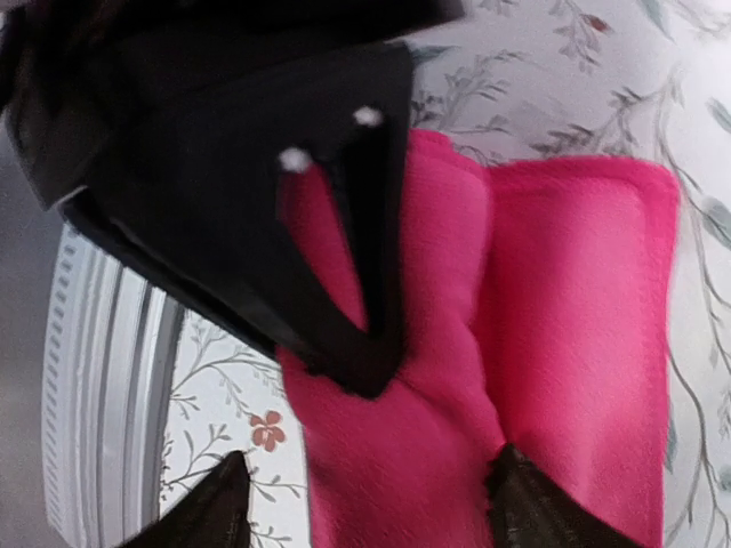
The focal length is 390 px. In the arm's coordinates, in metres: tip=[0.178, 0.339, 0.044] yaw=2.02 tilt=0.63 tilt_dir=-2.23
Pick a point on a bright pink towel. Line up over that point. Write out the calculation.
Bright pink towel: pixel (537, 262)
Going straight down, the gripper lands at: (372, 470)
Gap right in the picture ≈ 0.046 m
Gap up in the picture ≈ 0.056 m
Picture right, in the arm's axes = (cos(yaw), sin(yaw)) = (cos(2.02), sin(2.02)) = (-0.434, 0.901)
Picture up, in the arm's axes = (-sin(yaw), cos(yaw)) = (-0.901, -0.434)
Move = gap right × picture right + gap up × picture up = 0.046 × (-0.434, 0.901) + 0.056 × (-0.901, -0.434) = (-0.070, 0.017) m
Goal = tip + move = (0.178, 0.339) + (-0.070, 0.017) = (0.108, 0.356) m
Length of the move = √((-0.070)² + 0.017²) = 0.072 m
Lined up already (within 0.02 m)? 0.072 ≥ 0.02, so no
